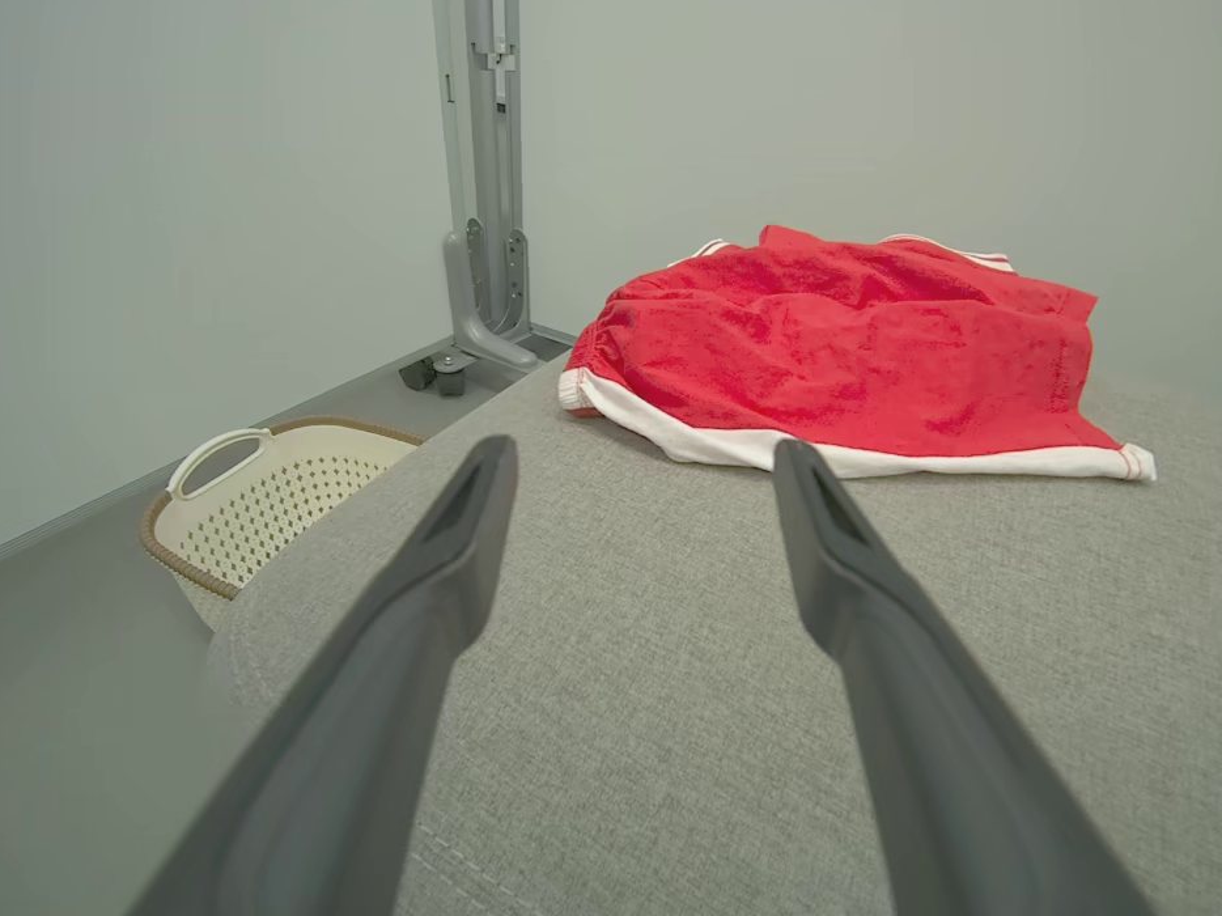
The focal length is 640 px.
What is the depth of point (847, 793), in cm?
19.9
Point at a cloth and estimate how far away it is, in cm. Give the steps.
Pixel: (902, 355)
Opposite edges: (579, 335), (1086, 371)
Apparent size = √((1086 - 579)² + (371 - 335)²) = 508 px
Actual size ≈ 29.0 cm
Depth = focal length · actual size / apparent size = 640 · 29.0 / 508 = 36.5 cm
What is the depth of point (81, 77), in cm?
54.6
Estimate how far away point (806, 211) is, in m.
0.82
